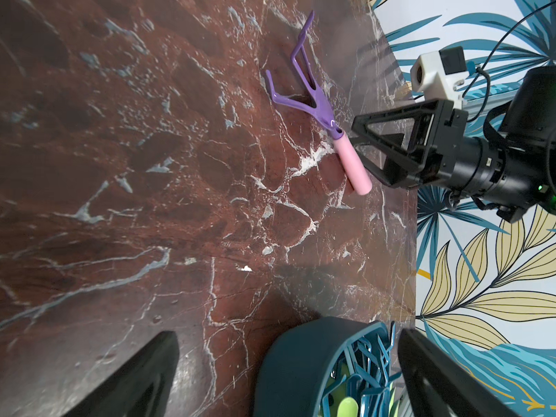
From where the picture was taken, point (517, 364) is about 53 cm away.
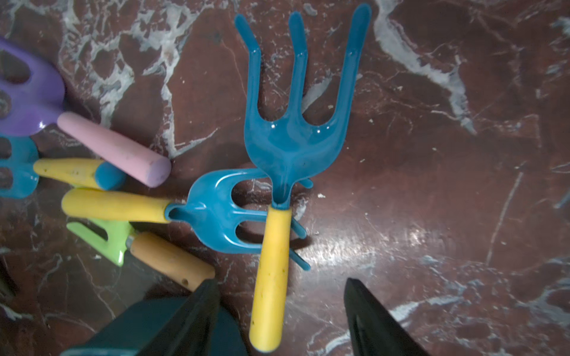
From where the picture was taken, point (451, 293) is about 14 cm away.
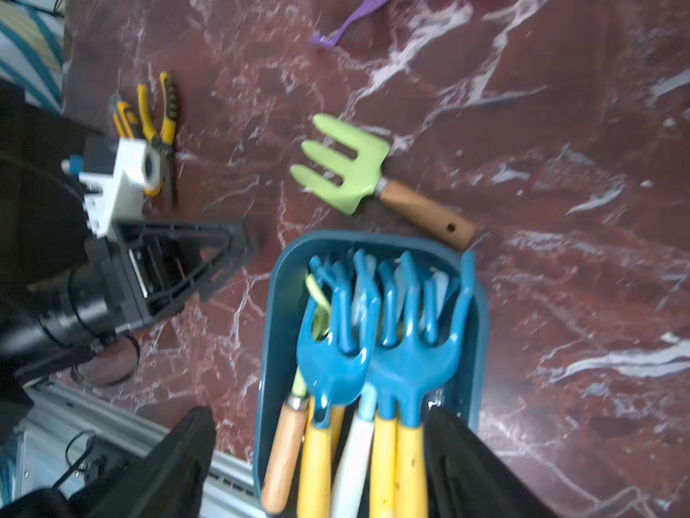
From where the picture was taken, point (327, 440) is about 22 cm away.
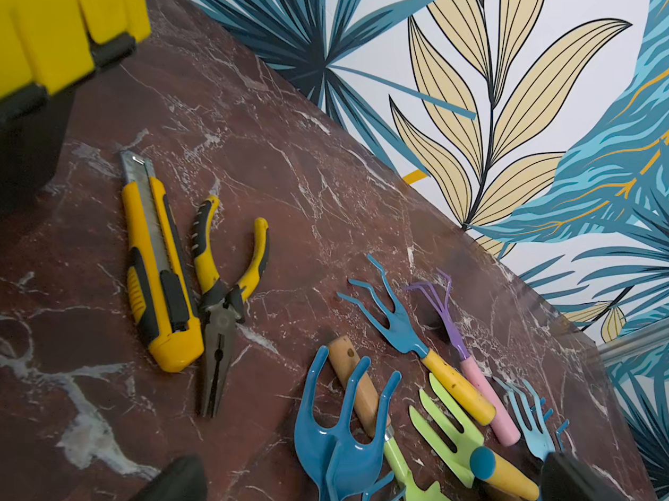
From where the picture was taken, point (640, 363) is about 75 cm away.
